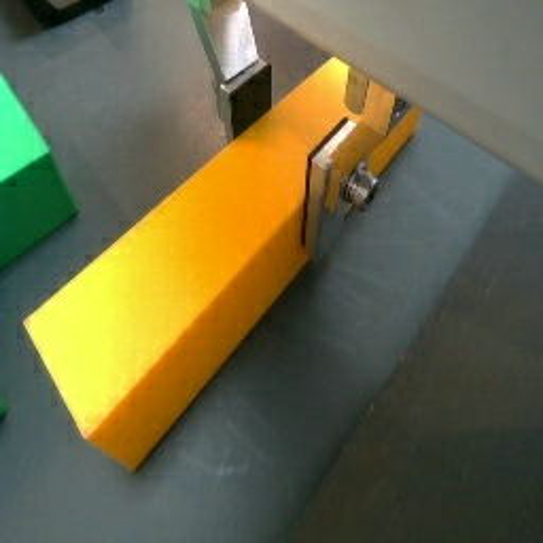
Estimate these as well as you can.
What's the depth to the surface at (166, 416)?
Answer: 114 millimeters from the camera.
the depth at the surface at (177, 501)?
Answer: 114 millimeters, roughly.
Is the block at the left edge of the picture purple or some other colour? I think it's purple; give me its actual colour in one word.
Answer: Green
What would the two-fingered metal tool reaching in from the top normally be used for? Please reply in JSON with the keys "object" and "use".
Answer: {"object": "gripper", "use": "grasping and holding objects so they can be picked up and moved"}
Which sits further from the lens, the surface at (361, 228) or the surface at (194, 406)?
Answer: the surface at (361, 228)
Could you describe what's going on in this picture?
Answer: A gripper with two metal fingers is positioned around a long yellow-orange block lying on a dark grey surface. Part of a green block is visible at the left edge, and a pale grey part of the equipment cuts across the upper right corner.
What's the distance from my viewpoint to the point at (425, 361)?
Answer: 121 millimeters, roughly.
